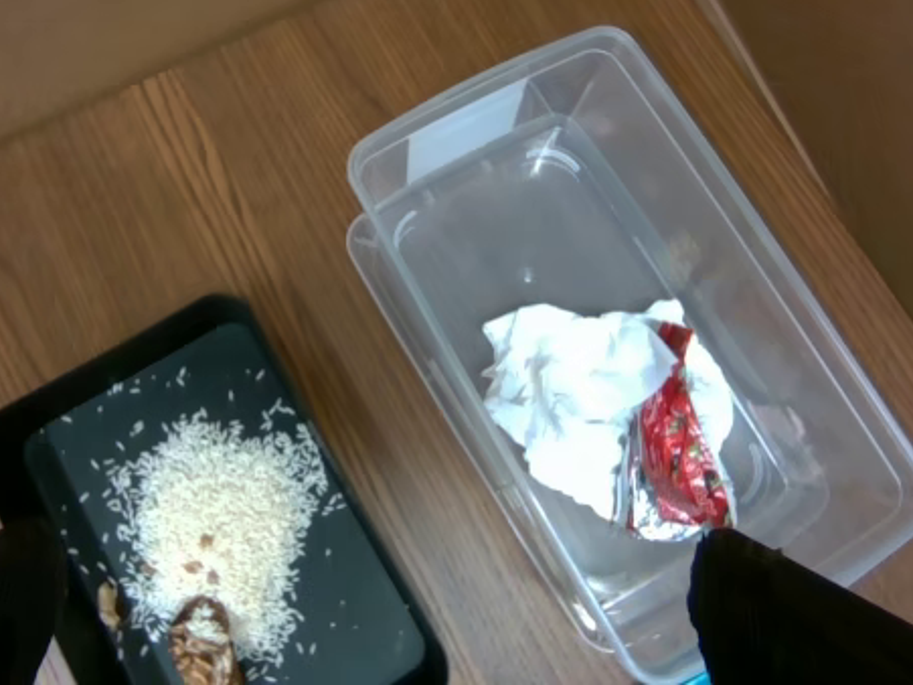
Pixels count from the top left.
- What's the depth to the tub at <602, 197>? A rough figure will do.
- around 47 centimeters
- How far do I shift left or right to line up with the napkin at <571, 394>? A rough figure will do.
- right by 12 centimeters
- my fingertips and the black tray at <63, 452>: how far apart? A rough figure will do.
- around 39 centimeters
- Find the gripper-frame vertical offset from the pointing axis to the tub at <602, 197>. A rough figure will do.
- down by 5 centimeters
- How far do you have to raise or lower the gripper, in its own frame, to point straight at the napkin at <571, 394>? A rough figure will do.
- down by 14 centimeters
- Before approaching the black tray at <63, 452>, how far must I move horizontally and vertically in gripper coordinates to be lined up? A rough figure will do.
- left by 20 centimeters and down by 19 centimeters
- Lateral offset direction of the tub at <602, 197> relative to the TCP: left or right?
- right
